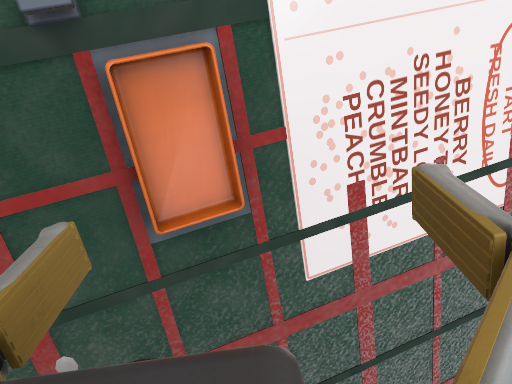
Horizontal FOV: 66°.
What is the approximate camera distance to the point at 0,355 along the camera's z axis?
12.7 centimetres

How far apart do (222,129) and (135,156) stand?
0.08 meters

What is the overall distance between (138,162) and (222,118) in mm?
77

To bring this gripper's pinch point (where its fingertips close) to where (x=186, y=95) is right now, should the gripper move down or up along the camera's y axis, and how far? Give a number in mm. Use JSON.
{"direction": "up", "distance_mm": 89}

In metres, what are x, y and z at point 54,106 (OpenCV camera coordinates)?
(-0.150, -0.064, 0.294)

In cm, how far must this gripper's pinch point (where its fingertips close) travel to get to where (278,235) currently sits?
23.3

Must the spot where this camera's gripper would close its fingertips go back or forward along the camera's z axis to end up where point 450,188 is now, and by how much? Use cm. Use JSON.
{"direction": "back", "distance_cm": 3.4}

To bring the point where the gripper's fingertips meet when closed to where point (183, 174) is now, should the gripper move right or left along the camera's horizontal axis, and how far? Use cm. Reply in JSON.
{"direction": "left", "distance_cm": 5.7}

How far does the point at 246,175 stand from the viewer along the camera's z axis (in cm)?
36.5

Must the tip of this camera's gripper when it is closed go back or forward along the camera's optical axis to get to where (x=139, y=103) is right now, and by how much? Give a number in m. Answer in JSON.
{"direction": "forward", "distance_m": 0.134}

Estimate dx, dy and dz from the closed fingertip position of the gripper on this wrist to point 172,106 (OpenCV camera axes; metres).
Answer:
(-0.062, -0.080, 0.144)

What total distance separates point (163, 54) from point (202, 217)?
0.13m

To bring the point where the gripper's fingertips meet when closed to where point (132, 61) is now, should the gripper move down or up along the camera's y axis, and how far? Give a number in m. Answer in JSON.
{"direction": "up", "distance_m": 0.109}

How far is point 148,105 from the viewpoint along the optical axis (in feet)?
1.02

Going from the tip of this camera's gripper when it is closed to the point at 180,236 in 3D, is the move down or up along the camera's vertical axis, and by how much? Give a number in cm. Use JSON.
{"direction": "down", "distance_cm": 3.0}

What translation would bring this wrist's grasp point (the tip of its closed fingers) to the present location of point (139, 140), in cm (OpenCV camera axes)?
(-8.8, -5.3, 14.3)

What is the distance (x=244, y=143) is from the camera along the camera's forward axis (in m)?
0.35

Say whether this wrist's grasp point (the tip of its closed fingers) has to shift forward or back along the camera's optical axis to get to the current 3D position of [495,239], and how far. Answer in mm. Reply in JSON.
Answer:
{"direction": "back", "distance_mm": 62}

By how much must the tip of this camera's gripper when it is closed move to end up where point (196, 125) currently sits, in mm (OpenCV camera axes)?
(-44, -67, 155)

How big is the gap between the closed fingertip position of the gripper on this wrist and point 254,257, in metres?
0.23
